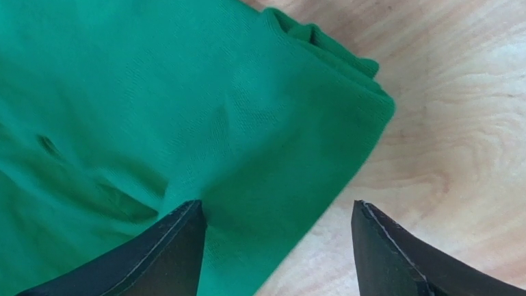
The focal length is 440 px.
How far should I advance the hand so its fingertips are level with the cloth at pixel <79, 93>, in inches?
About 3.0 in

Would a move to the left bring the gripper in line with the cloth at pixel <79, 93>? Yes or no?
Yes

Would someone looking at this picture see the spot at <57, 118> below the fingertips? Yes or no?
No

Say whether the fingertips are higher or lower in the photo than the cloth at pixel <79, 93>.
Lower

